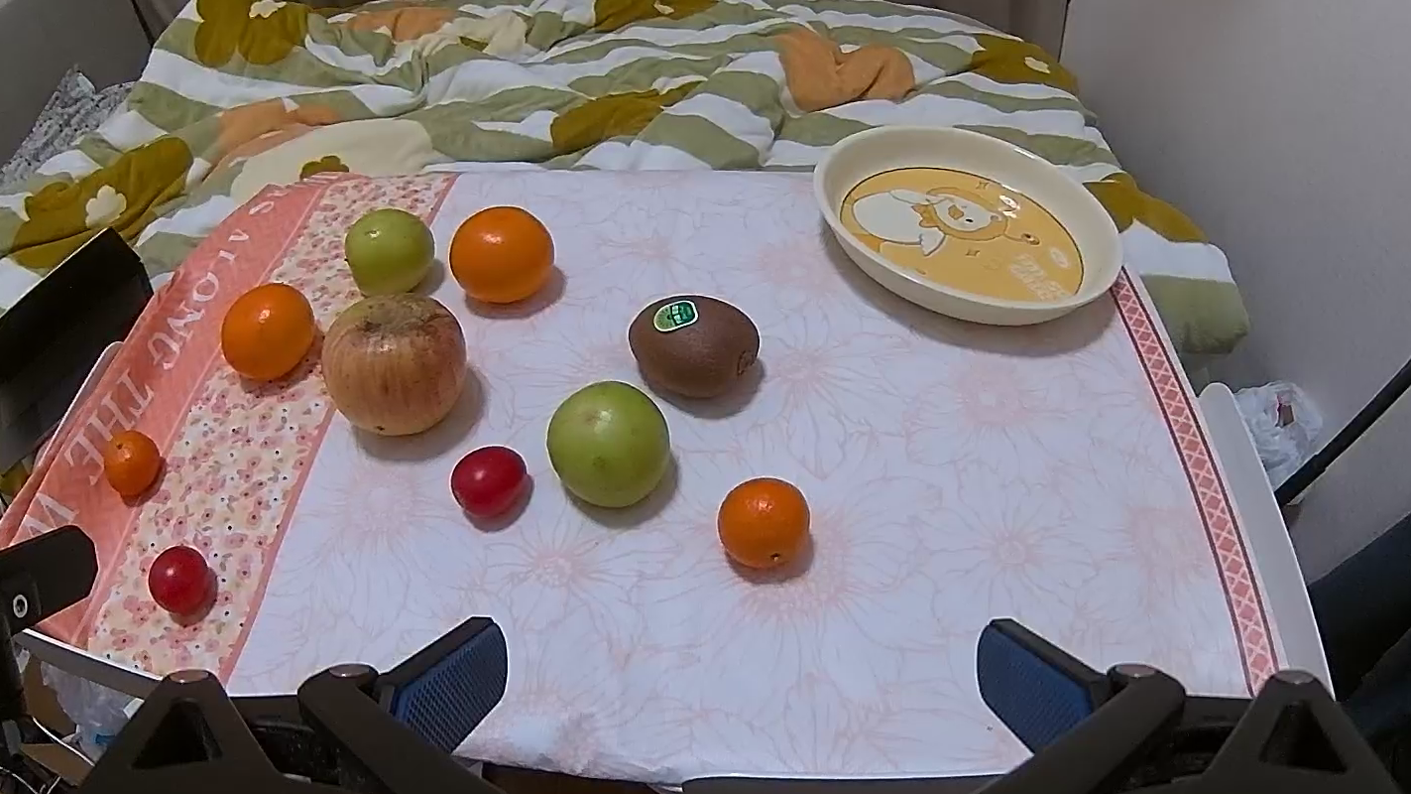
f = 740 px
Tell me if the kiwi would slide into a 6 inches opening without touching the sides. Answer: yes
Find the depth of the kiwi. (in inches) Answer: 13 inches
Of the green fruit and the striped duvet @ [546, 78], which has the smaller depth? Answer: the green fruit
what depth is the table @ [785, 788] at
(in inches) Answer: 10 inches
